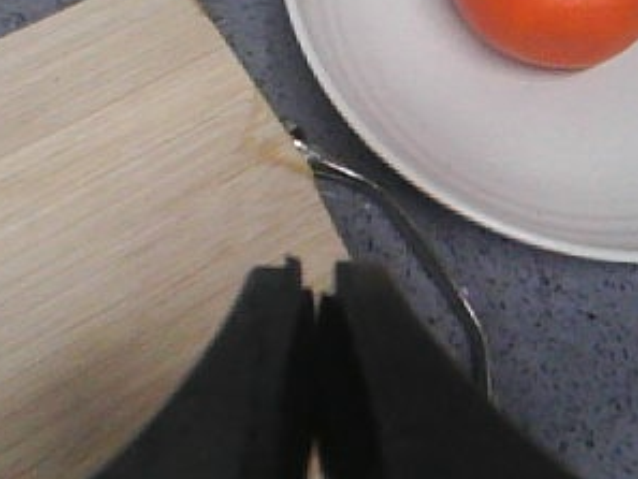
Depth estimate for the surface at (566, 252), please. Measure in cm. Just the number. 29.3
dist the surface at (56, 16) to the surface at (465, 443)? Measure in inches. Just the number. 10.0
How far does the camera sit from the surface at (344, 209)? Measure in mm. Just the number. 316
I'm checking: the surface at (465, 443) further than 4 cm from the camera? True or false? True
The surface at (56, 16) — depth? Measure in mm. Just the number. 307
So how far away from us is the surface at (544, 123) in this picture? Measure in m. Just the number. 0.335
